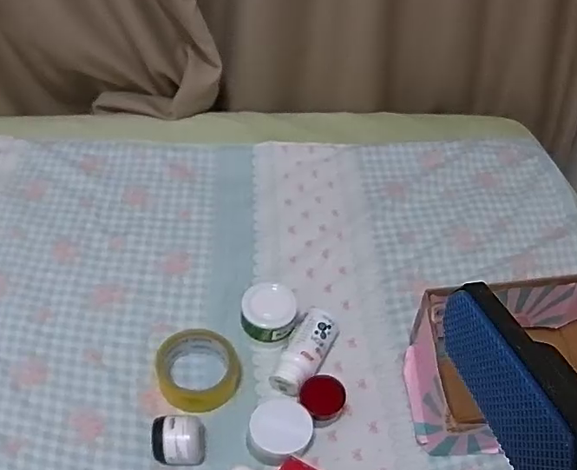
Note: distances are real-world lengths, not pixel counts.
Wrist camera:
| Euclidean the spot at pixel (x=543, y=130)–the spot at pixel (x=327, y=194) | 535 mm |
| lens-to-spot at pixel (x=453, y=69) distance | 995 mm |
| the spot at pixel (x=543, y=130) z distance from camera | 1074 mm |
